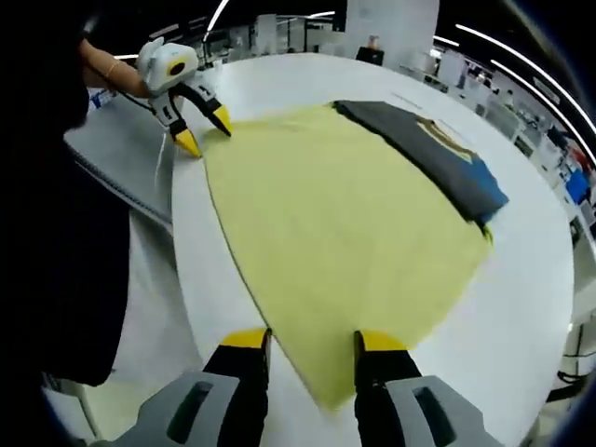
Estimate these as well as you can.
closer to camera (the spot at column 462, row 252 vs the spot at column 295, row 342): the spot at column 295, row 342
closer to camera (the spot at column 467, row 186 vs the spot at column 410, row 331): the spot at column 410, row 331
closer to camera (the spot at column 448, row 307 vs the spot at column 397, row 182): the spot at column 448, row 307
